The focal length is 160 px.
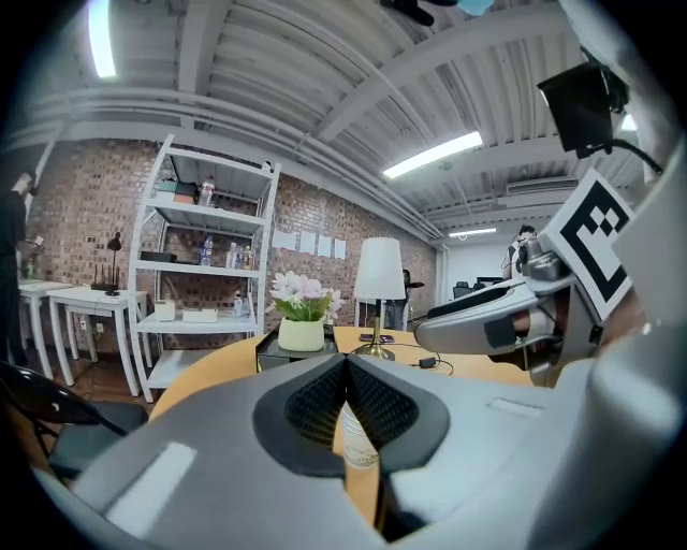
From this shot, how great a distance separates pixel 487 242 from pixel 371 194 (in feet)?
12.888

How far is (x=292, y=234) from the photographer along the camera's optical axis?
1.935m

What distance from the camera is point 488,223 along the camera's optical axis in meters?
3.583

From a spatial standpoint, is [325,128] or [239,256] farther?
[325,128]

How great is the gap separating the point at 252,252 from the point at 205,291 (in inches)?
24.66

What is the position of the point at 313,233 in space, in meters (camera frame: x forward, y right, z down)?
(2.133, -0.389, -0.564)

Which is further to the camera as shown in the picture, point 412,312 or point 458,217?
point 412,312

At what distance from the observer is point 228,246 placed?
146.5cm

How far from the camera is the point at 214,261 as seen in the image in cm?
138.1

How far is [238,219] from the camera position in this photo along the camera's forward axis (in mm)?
1030

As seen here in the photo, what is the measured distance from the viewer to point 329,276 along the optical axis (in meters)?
2.298

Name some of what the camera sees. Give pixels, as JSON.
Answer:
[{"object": "cup", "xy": [357, 446]}]

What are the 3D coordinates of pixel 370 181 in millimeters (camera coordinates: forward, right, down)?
(2347, 447, -1502)

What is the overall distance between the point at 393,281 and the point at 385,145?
2.395 metres

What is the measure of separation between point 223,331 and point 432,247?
556.3 cm

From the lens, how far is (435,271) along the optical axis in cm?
512.2

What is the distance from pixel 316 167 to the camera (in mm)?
2104

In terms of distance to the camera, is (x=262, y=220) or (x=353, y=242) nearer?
(x=262, y=220)
